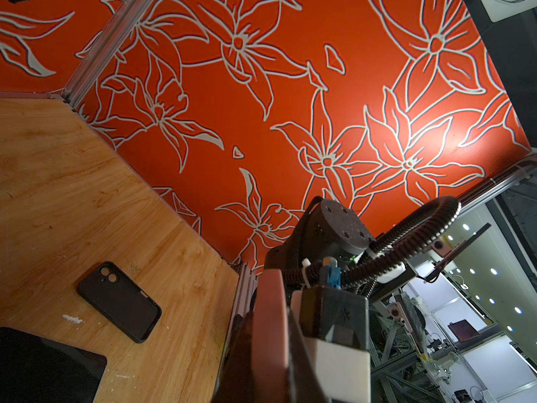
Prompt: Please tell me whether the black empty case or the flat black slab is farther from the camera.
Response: the black empty case

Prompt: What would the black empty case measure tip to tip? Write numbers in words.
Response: fifteen centimetres

